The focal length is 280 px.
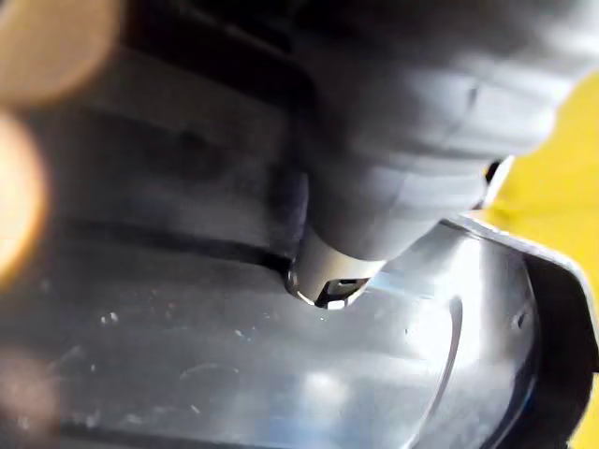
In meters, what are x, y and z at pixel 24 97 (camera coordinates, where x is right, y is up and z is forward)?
(-0.082, 0.039, 0.081)

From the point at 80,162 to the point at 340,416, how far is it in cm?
14.7

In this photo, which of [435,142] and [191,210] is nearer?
[435,142]

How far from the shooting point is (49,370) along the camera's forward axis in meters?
0.10

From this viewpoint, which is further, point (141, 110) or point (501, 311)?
point (501, 311)

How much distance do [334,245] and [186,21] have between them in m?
0.08

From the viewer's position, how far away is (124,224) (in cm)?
9.8

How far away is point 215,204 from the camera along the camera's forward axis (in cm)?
10.5

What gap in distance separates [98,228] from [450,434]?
0.20m

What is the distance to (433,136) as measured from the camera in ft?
0.20

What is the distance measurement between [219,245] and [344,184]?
0.06 m

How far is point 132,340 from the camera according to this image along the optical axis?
103 millimetres

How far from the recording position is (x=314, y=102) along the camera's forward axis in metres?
0.06

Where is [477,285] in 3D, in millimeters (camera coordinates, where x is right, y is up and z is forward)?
(92, -28, 153)

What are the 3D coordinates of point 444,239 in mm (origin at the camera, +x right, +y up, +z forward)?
(69, -3, 143)

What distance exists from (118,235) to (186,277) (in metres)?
0.03

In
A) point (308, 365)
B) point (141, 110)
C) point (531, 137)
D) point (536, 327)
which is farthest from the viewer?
point (536, 327)

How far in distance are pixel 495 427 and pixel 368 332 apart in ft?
0.39

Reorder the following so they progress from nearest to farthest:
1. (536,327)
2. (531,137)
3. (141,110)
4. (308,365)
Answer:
(531,137) → (141,110) → (308,365) → (536,327)

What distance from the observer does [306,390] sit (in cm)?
12.7

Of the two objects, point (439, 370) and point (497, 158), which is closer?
point (497, 158)

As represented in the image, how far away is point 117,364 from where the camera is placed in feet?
0.33

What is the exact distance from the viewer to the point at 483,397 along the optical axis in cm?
16.8
